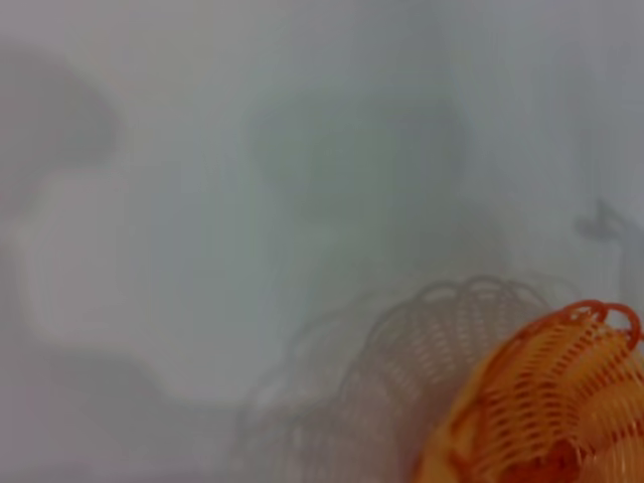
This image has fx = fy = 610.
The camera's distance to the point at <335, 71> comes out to 253 mm.
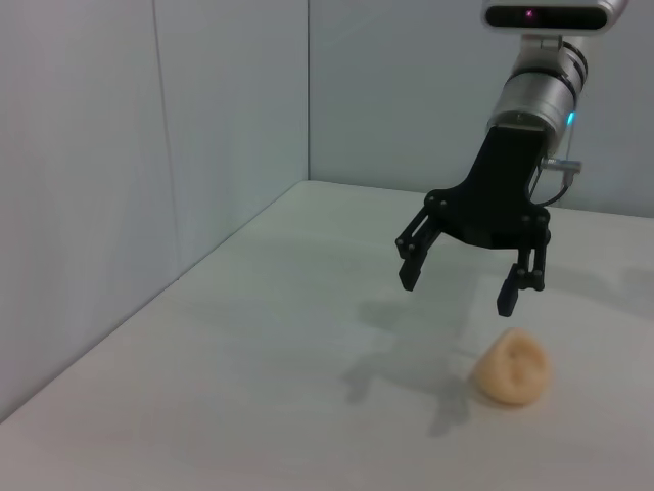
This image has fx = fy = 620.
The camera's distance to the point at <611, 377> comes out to 532 mm.
